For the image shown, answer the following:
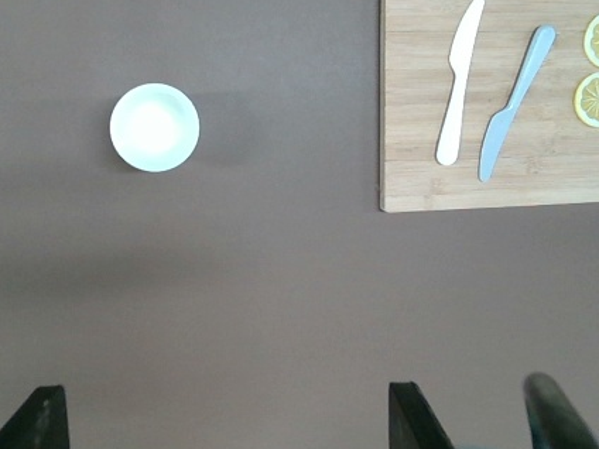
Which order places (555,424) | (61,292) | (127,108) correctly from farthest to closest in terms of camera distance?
(61,292) → (127,108) → (555,424)

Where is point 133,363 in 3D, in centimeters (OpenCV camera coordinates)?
(-17.9, 14.9, 58.6)

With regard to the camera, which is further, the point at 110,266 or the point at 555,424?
the point at 110,266

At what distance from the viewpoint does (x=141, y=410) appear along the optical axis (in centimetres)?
59.8

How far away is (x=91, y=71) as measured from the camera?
0.516m

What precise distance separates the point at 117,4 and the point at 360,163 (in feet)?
0.958

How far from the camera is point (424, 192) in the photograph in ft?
1.938

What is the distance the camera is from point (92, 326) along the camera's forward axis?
569mm

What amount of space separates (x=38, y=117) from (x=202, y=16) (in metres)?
0.191

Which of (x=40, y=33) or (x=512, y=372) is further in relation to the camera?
(x=512, y=372)

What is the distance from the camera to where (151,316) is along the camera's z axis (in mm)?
579

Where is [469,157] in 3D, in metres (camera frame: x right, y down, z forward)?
(0.180, -0.072, 0.591)

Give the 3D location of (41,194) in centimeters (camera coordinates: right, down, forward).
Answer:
(-25.9, -3.0, 53.2)

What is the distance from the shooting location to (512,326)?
657 mm

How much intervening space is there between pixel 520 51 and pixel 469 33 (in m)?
0.060

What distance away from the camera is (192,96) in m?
0.539

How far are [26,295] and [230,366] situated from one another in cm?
22.9

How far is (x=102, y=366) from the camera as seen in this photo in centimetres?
58.0

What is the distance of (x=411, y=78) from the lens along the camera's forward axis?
22.12 inches

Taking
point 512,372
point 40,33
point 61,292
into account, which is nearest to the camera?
point 40,33

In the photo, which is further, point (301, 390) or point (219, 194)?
point (301, 390)

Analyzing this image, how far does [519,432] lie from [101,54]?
644 mm

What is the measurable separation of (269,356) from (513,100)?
380mm
